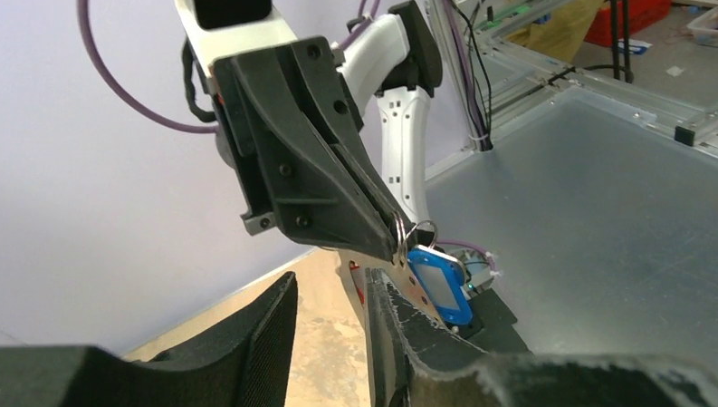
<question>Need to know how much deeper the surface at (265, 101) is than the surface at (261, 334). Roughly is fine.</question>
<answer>9 cm.</answer>
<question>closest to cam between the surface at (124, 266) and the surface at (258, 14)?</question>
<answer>The surface at (258, 14).</answer>
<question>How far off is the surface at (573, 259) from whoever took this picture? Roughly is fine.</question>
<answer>55 cm.</answer>
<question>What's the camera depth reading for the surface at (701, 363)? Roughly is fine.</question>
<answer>41 cm.</answer>
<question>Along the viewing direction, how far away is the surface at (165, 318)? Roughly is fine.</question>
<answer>86 cm.</answer>
